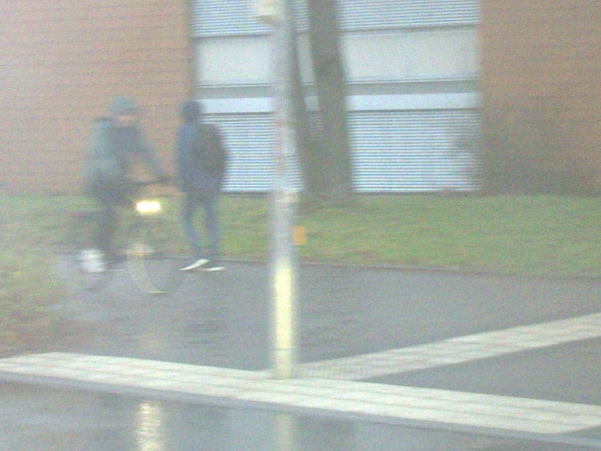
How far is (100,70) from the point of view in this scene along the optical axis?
1688 inches

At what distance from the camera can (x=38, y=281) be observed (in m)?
18.1

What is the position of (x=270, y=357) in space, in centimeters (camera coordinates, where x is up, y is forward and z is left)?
(-93, 1646, 22)

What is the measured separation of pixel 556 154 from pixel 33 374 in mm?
22436

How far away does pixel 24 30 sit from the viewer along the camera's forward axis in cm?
4375

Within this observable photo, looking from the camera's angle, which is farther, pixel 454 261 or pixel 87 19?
pixel 87 19

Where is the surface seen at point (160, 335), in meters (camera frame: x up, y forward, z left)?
(-0.85, 18.07, 1.09)

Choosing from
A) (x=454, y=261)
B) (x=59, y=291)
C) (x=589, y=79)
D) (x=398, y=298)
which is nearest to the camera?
(x=59, y=291)

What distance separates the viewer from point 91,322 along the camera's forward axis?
1852 cm

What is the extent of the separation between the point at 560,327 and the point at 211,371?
3.05 m

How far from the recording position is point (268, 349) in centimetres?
1676

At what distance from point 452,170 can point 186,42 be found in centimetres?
580

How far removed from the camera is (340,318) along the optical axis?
1856 centimetres

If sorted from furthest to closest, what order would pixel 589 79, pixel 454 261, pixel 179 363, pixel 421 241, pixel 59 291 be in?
pixel 589 79 → pixel 421 241 → pixel 454 261 → pixel 59 291 → pixel 179 363

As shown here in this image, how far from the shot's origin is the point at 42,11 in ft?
143

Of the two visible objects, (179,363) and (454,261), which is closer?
(179,363)

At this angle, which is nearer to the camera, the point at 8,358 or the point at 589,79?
the point at 8,358

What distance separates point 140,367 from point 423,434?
3940 millimetres

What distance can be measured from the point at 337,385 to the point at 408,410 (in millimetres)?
1346

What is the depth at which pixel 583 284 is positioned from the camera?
20.2 meters

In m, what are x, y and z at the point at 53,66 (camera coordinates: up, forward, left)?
(2.96, 43.45, 4.63)

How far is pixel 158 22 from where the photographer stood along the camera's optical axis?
4205cm

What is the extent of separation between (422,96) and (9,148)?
353 inches
